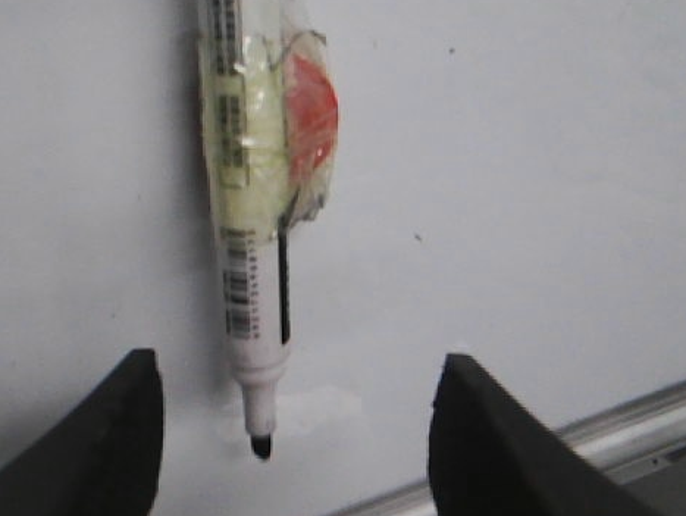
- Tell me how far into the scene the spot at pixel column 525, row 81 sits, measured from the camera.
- 6.8 inches
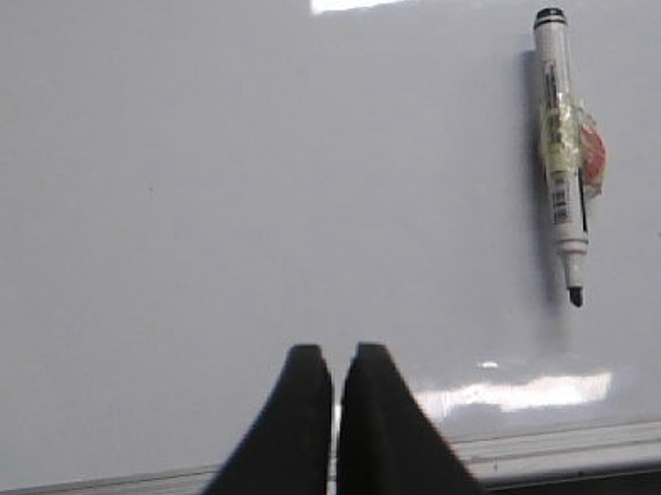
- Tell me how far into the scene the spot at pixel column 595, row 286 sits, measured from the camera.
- 14.5 inches
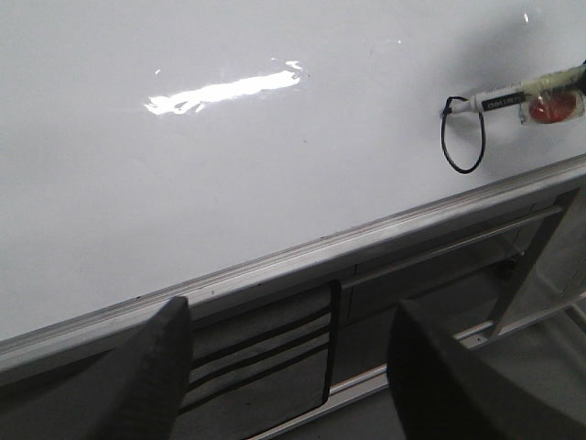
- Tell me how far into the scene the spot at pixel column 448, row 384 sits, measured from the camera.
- 3.2 inches
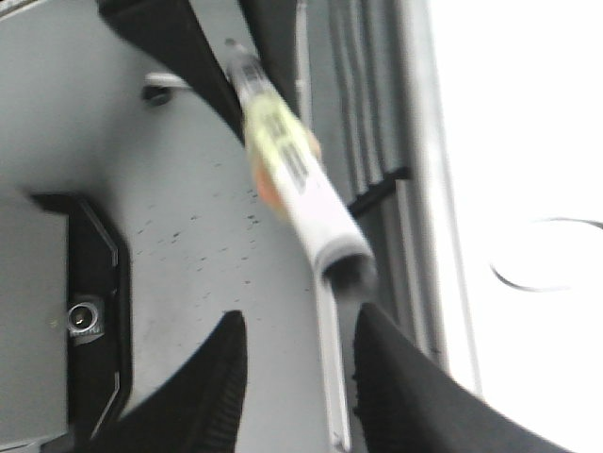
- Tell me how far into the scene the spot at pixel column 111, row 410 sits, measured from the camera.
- 33.6 inches
